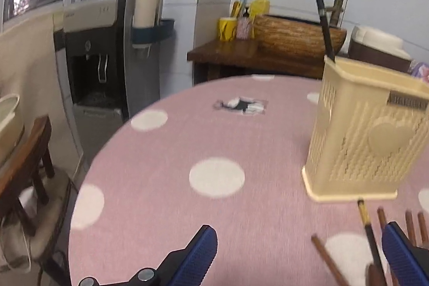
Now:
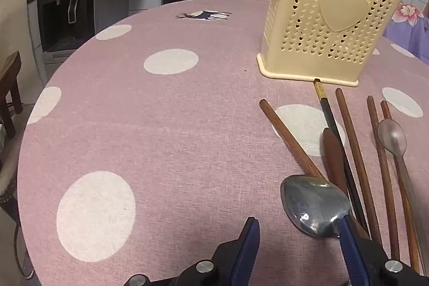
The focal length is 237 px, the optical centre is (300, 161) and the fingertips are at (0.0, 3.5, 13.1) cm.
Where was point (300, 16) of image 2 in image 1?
[348, 148]
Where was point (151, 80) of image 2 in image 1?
[200, 203]
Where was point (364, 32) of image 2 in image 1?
[406, 151]
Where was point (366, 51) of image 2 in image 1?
[407, 168]
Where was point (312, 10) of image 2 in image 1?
[360, 142]
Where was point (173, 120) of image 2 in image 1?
[232, 259]
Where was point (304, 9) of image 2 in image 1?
[353, 141]
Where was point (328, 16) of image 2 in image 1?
[375, 145]
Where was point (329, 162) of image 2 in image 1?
out of view
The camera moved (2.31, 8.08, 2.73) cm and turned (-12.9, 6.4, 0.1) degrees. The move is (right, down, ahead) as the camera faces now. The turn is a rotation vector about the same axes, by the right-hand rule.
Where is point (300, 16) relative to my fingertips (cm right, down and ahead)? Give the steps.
Match in image 1: (348, 148)
Lens distortion: too large to triangulate
Depth by eye ≈ 20.9 cm
Right of the camera ≈ 0.0 cm
Down from the camera ≈ -14.8 cm
Offset = (right, down, depth) - fingertips = (0.0, -14.8, 20.9) - (0.0, 3.5, 13.1) = (0.0, -18.3, 7.8) cm
Is that point where the fingertips would close? no
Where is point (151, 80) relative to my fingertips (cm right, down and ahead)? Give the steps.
Match in image 1: (200, 203)
Lens distortion: too large to triangulate
Depth by eye ≈ 20.8 cm
Right of the camera ≈ -16.0 cm
Down from the camera ≈ -8.8 cm
Offset = (right, down, depth) - fingertips = (-16.0, -8.8, 20.8) - (0.0, 3.5, 13.1) = (-16.0, -12.3, 7.7) cm
Is that point where the fingertips would close? no
